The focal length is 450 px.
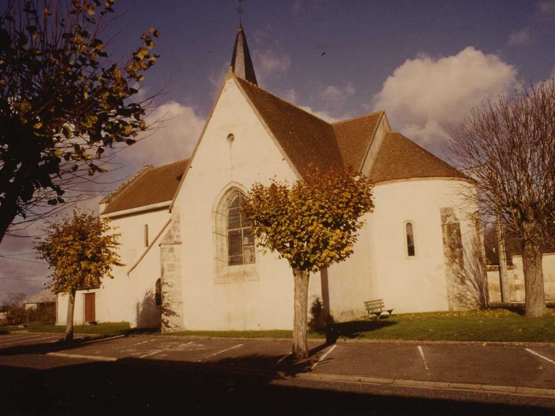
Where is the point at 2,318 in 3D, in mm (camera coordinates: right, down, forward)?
(-27111, 10941, 44697)

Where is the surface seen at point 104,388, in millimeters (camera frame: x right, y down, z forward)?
(-3928, 4110, 10321)

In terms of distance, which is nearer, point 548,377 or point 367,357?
point 548,377

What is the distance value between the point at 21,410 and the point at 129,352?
955 cm

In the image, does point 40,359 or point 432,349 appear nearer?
point 432,349

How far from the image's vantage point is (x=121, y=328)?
2662 cm

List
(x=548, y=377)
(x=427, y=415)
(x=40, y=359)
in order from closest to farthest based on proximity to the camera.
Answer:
(x=427, y=415)
(x=548, y=377)
(x=40, y=359)

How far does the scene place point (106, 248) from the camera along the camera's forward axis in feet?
70.7

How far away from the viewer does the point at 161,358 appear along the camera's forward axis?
1468 cm

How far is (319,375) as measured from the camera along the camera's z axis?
10.6 metres

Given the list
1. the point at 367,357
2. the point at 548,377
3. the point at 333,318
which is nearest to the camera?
the point at 548,377

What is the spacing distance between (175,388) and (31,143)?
664 centimetres

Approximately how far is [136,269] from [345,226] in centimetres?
1768

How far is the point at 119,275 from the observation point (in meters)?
32.8

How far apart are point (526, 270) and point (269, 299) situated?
10.7 meters

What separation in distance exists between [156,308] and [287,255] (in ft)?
53.9

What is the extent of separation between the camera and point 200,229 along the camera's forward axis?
22.8 meters

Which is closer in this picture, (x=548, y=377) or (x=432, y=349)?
(x=548, y=377)

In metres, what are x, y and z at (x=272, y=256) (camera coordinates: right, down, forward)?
(-0.22, 2.18, 20.45)

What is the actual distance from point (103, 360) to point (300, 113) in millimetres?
18060

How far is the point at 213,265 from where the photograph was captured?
72.5ft

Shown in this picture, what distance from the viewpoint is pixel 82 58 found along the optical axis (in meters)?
5.73

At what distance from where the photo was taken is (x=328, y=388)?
941cm
